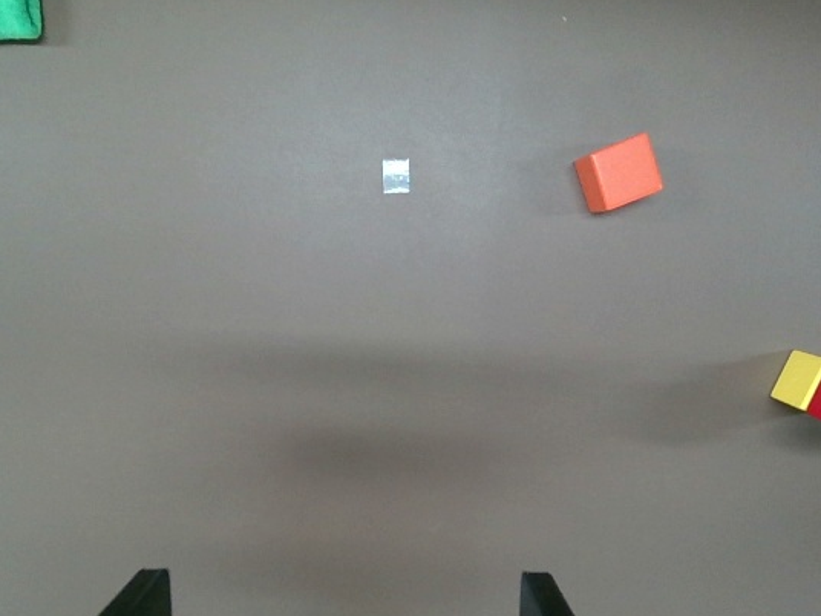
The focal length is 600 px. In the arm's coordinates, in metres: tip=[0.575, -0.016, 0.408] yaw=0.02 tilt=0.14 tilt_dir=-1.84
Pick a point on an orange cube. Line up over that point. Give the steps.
Orange cube: at (619, 173)
Going straight down, the gripper lands at: (391, 330)
Error right in the image ≈ 0.194 m
Error up in the image ≈ 0.137 m
Image right, in the arm's axes = (cos(yaw), sin(yaw)) = (cos(0.02), sin(0.02)) = (1.000, 0.020)
Image up, in the arm's axes = (-sin(yaw), cos(yaw)) = (-0.020, 1.000)
Move = error right × image right + error up × image up = 0.194 × (1.000, 0.020) + 0.137 × (-0.020, 1.000) = (0.191, 0.141) m
Goal = tip + move = (0.575, -0.016) + (0.191, 0.141) = (0.766, 0.125) m
Length of the move = √(0.191² + 0.141²) = 0.237 m
Lined up before moving (within 0.02 m)? 0.237 ≥ 0.02, so no
